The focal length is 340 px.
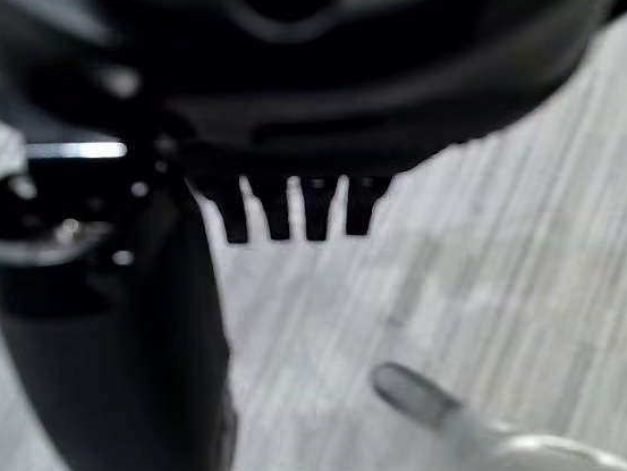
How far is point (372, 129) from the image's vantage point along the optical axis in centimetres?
6.3

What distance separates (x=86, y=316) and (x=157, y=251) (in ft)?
0.05

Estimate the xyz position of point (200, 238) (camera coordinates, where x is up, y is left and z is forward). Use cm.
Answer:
(-0.1, 2.5, 7.6)

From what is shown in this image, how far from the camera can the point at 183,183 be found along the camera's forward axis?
0.233 ft

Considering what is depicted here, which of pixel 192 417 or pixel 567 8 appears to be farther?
pixel 192 417

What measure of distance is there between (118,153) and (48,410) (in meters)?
0.05

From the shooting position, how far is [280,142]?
64 mm

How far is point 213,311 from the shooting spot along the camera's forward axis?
78 mm

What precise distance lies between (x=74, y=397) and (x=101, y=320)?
20mm

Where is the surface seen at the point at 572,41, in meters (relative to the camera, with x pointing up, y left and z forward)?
(0.031, -0.041, 0.055)

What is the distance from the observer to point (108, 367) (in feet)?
0.20

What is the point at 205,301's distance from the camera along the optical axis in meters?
0.07

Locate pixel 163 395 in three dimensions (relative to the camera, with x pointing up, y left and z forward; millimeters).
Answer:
(-31, 29, 67)

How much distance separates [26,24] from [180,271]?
0.04m

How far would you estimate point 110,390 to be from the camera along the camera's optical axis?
63 millimetres

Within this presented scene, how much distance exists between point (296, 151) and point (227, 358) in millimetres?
55

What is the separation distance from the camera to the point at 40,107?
57mm

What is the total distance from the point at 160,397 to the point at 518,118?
0.296 ft

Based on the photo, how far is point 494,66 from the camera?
5.5 cm
